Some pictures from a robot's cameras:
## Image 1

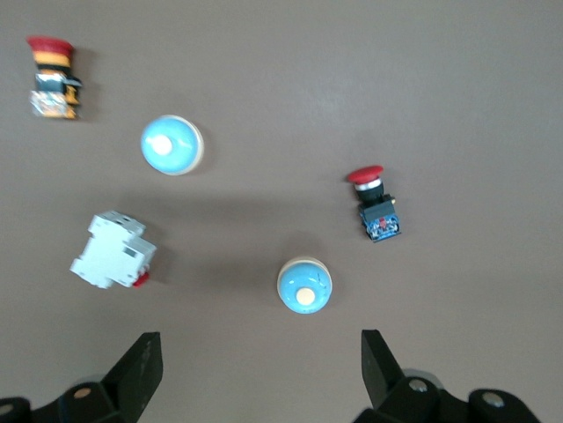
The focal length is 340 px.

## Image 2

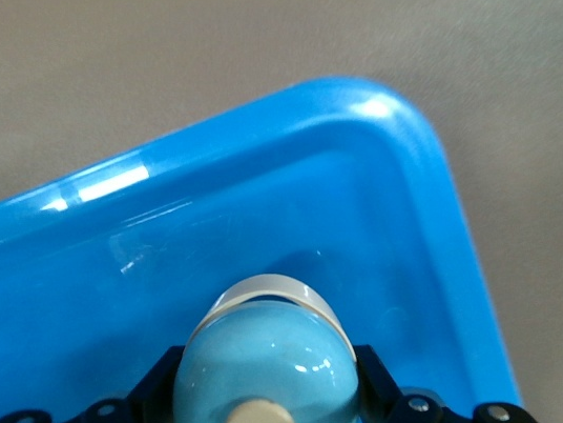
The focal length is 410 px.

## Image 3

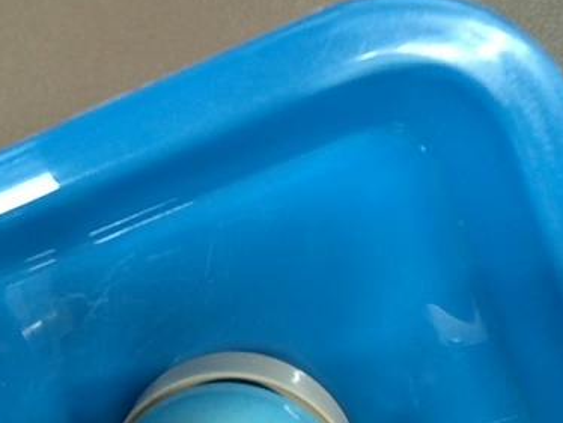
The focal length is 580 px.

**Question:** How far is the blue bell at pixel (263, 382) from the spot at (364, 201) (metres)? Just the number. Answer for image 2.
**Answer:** 0.080

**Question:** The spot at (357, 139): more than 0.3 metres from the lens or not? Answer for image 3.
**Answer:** Nope.

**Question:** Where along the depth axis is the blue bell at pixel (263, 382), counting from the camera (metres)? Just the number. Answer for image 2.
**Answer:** 0.113

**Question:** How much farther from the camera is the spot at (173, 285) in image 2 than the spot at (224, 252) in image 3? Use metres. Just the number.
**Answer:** 0.029

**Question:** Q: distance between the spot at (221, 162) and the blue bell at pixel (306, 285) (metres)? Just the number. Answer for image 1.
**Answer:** 0.167

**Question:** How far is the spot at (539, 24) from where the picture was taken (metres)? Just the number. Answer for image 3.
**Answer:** 0.141

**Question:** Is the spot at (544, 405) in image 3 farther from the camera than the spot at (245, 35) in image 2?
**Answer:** Nope.

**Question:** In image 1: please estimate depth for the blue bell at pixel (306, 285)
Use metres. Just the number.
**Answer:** 0.372

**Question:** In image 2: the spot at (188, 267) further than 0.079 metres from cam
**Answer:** Yep.

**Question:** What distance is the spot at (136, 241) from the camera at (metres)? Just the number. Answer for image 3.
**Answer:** 0.146

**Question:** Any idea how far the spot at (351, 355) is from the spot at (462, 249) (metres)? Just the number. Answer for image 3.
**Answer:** 0.038

